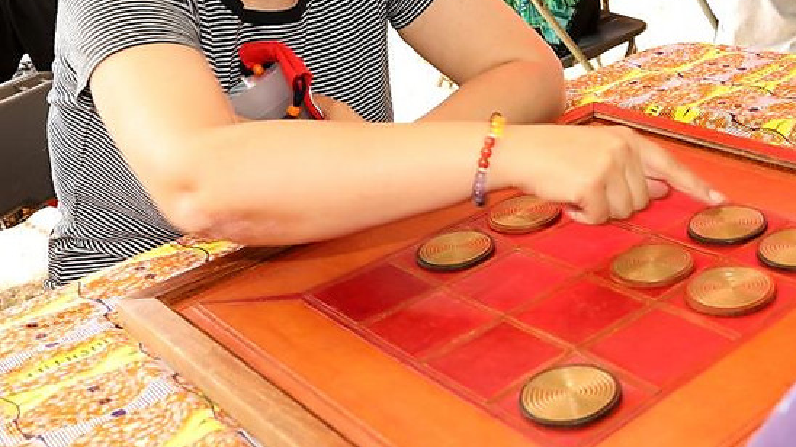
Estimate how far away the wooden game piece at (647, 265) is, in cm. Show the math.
Edges: (610, 267), (694, 264)
True size ≈ 7.5 cm
Size in pixels = sqrt((694 - 610)^2 + (267 - 264)^2) = 84 px
Focal length ≈ 1040 px
Distance = focal length * true size / size in pixels = 1040 * 7.5 / 84 = 92.9 cm
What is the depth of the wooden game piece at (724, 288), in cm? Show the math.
Edges: (685, 291), (776, 291)
True size ≈ 7.6 cm
Size in pixels = 776 - 685 = 91 px
Distance = focal length * true size / size in pixels = 1040 * 7.6 / 91 = 86.9 cm
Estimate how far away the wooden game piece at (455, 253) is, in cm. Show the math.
Edges: (416, 261), (493, 240)
True size ≈ 7.8 cm
Size in pixels = sqrt((493 - 416)^2 + (261 - 240)^2) = 80 px
Distance = focal length * true size / size in pixels = 1040 * 7.8 / 80 = 101.4 cm
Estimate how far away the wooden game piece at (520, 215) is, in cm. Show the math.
Edges: (489, 214), (560, 214)
True size ≈ 7.4 cm
Size in pixels = 560 - 489 = 71 px
Distance = focal length * true size / size in pixels = 1040 * 7.4 / 71 = 108.4 cm
